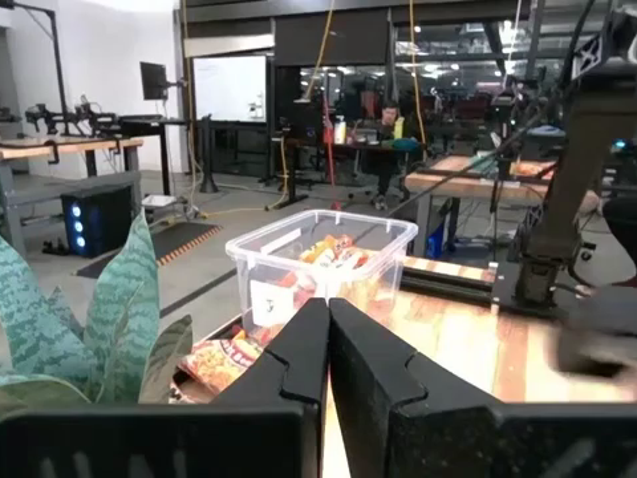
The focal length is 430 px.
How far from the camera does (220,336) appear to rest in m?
0.597

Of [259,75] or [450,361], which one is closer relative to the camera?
[450,361]

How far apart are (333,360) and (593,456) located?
0.186 ft

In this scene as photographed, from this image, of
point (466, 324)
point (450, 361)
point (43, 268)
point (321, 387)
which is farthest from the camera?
point (43, 268)

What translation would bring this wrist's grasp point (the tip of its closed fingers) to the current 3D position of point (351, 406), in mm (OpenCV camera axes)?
(4, 12, -28)

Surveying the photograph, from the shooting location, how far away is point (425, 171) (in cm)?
248.8

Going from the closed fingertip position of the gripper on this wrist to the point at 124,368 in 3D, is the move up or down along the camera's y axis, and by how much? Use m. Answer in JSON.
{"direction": "down", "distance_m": 0.057}

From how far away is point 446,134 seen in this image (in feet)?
14.741

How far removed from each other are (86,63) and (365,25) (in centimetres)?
312.0

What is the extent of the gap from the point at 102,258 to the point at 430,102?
359.6cm

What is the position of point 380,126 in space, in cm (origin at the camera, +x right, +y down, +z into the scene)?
(64.4, -118.6, 461.4)

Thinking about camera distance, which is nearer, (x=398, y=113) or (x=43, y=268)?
(x=43, y=268)

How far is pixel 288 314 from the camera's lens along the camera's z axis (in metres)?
0.546

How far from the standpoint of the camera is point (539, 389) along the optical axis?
545mm

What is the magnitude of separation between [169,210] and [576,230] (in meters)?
4.697

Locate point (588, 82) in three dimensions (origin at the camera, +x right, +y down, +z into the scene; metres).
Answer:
(0.277, -0.161, 0.461)

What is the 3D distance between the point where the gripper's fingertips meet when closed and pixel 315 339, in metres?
0.030

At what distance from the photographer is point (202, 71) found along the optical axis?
4462 mm

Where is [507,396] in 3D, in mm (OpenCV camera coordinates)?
(227, 189, 530)

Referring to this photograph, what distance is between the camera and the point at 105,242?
368.0 centimetres

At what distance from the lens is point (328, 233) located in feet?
2.450

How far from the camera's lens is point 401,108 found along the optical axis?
4.608 metres

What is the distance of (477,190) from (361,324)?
2239 mm

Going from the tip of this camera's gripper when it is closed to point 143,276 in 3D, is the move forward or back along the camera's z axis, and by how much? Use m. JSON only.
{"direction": "forward", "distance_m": 0.194}

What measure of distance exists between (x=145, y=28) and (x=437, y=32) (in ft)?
10.636

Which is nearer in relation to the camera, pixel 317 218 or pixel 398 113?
pixel 317 218

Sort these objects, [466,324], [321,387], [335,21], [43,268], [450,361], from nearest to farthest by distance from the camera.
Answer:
[321,387] → [450,361] → [466,324] → [43,268] → [335,21]
